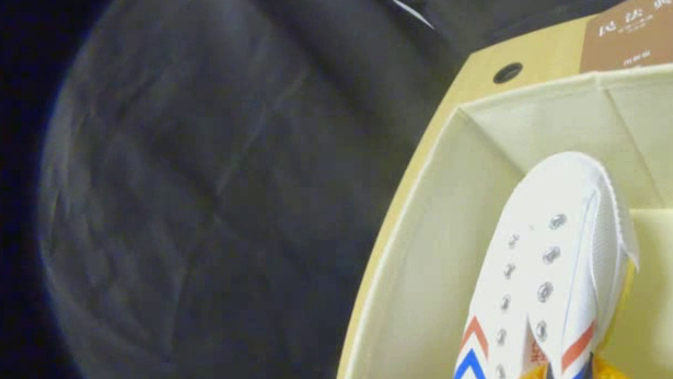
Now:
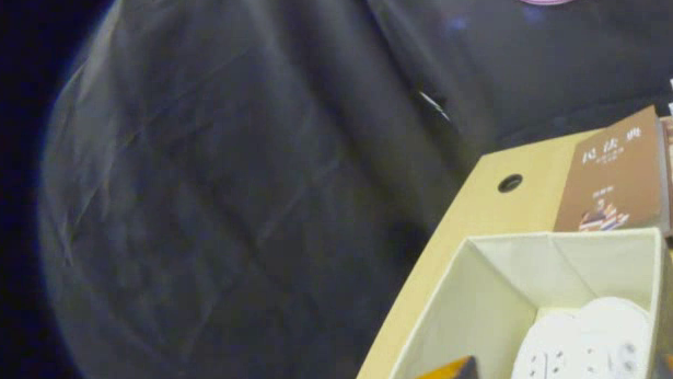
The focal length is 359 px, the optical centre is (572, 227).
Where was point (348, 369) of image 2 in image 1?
[339, 322]
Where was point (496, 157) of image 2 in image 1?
[487, 52]
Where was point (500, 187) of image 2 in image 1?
[496, 79]
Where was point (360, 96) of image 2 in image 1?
[325, 12]
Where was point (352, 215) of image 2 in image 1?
[325, 140]
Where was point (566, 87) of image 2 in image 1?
out of view
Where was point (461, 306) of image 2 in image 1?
[456, 211]
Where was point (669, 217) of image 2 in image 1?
out of view
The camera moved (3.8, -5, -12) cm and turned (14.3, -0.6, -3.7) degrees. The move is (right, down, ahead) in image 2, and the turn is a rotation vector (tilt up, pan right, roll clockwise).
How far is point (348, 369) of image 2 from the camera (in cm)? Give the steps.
In image 1: (339, 322)
Lens distortion: too large to triangulate
Depth by eye ≈ 68.4 cm
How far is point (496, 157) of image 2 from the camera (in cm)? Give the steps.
In image 1: (487, 52)
Lens distortion: too large to triangulate
Depth by eye ≈ 82.7 cm
